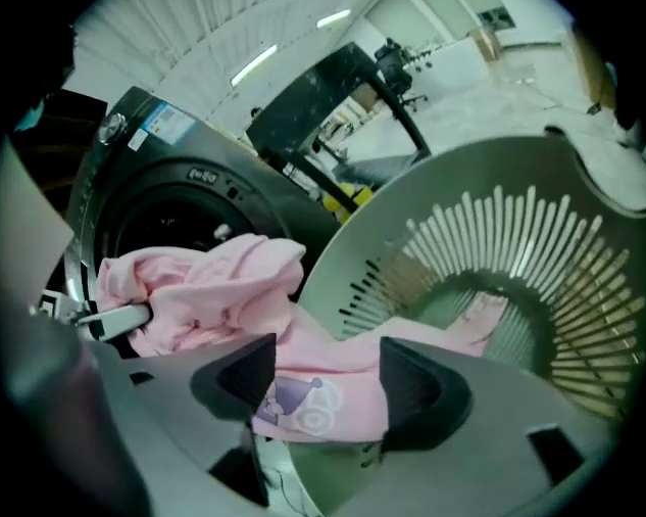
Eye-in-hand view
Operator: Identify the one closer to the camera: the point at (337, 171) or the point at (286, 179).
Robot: the point at (286, 179)
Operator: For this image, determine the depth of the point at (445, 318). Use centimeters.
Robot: 27.7 centimetres
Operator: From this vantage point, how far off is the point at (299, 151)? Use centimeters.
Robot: 40.2 centimetres
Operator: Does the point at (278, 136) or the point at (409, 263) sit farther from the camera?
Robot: the point at (278, 136)
